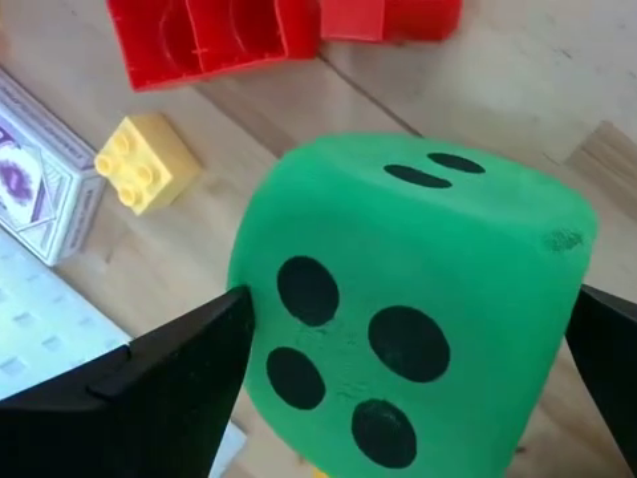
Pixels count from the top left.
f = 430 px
Q1. Is the small yellow plastic block at <147, 158> offset to the right relative to the end effector? Write 1 for yes and 0 for no.
A1. 0

Q2. robot gripper, avoid the purple-backed playing card at <28, 140>: which vertical image direction?
A2. Down.

Q3. which direction does the purple-backed playing card at <28, 140> need to be dragged to reach the small yellow plastic block at <147, 158>, right or left?
A3. Right.

Q4. Hey, if I want the gripper to keep clear of the small yellow plastic block at <147, 158>, should it head down or up in the picture?
A4. Down.

